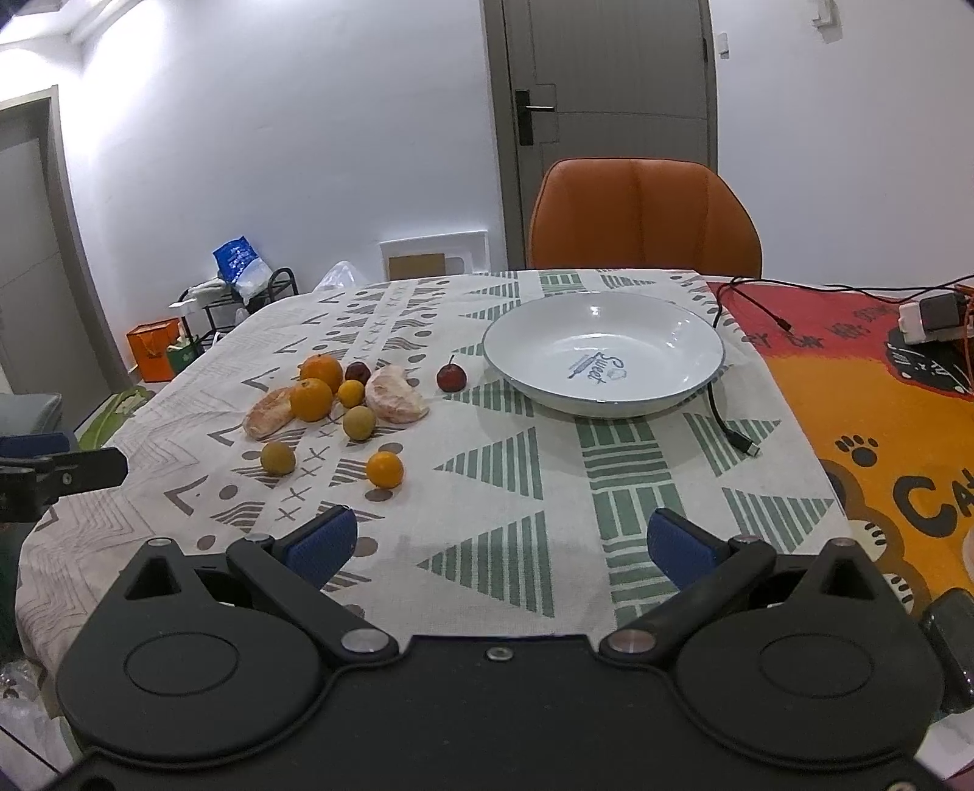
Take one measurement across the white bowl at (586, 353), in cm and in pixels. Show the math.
Physical size ≈ 19.8 cm
Opposite edges: (484, 355), (724, 355)
Size in pixels = 724 - 484 = 240 px
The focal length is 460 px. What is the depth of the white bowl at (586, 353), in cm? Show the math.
Distance from the camera = focal length · physical size / size in pixels = 460 · 19.8 / 240 = 38.0 cm
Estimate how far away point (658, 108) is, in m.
1.423
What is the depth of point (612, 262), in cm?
84.1
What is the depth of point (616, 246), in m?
0.836
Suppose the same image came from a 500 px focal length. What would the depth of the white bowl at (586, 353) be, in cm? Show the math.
Distance from the camera = focal length · physical size / size in pixels = 500 · 19.8 / 240 = 41.2 cm
